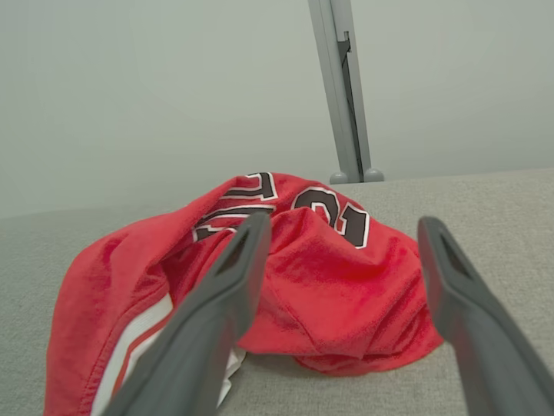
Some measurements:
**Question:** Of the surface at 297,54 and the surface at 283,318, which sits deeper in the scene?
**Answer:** the surface at 297,54

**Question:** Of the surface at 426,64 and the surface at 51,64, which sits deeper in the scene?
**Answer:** the surface at 51,64

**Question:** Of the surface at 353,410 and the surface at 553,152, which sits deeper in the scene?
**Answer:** the surface at 553,152

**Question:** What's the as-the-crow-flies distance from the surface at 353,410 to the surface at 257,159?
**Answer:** roughly 625 millimetres

